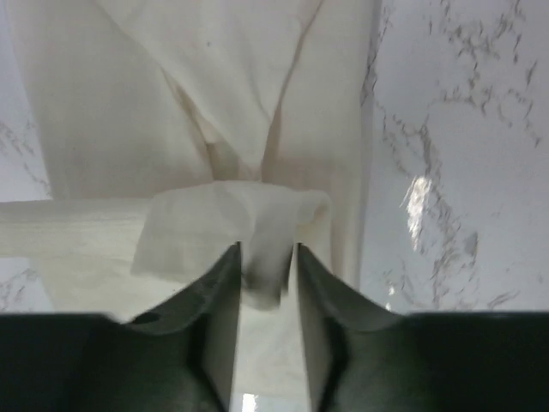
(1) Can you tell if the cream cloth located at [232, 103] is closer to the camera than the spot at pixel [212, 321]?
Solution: no
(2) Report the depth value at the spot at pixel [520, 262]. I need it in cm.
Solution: 18.7
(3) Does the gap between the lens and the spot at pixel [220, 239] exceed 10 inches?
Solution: no
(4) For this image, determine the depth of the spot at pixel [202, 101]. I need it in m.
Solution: 0.207
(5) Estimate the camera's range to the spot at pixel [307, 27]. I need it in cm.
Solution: 18.1
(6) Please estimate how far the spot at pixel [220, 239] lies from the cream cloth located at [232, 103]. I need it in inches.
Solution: 3.5
